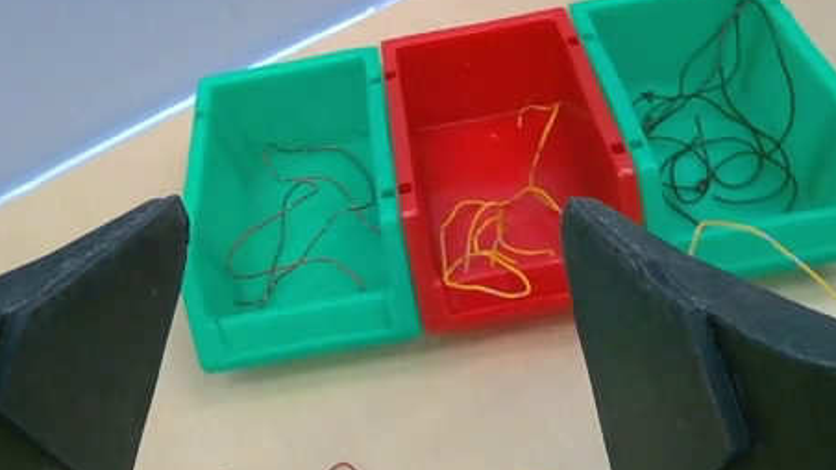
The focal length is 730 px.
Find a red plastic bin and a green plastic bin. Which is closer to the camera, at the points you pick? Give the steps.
Red plastic bin: pixel (476, 93), depth: about 48.7 cm
Green plastic bin: pixel (825, 210), depth: about 36.6 cm
Comparison: 36.6 < 48.7
Closer to the camera: green plastic bin
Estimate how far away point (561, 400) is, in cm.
36.9
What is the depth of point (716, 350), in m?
0.08
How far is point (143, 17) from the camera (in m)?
0.53
